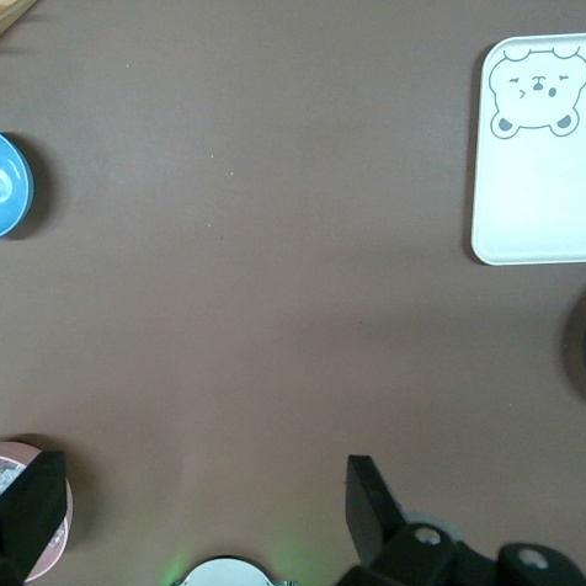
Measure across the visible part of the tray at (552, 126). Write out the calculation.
True size ≈ 26.8 cm
Opposite edges: (549, 36), (549, 261)
Size in pixels = 261 - 36 = 225 px
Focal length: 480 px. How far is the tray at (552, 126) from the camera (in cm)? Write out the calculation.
Distance from the camera = focal length × true size / size in pixels = 480 × 26.8 / 225 = 57.2 cm
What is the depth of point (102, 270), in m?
0.634
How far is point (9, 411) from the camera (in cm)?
68.2
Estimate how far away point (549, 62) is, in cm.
56.1
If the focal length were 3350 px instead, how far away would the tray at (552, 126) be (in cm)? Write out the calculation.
Distance from the camera = focal length × true size / size in pixels = 3350 × 26.8 / 225 = 399.0 cm
